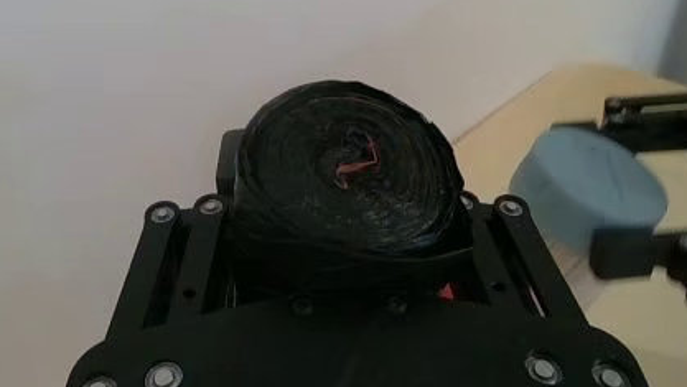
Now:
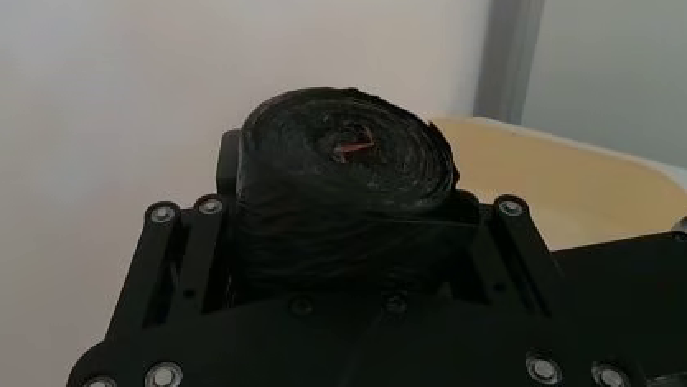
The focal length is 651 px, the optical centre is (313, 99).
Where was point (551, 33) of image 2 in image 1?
out of view
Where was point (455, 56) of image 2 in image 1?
[634, 17]
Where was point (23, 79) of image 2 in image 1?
out of view
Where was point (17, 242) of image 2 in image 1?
[212, 66]
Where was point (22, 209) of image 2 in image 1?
[217, 45]
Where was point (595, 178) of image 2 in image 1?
out of view
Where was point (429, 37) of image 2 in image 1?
out of view
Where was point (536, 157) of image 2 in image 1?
out of view
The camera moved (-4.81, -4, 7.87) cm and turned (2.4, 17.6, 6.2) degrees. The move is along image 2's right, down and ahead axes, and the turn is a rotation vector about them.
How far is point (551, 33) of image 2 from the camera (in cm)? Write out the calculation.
In image 1: out of view, so can't triangulate
Estimated depth ≈ 86.1 cm
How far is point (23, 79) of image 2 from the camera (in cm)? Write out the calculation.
In image 1: out of view, so can't triangulate
Estimated depth ≈ 20.5 cm
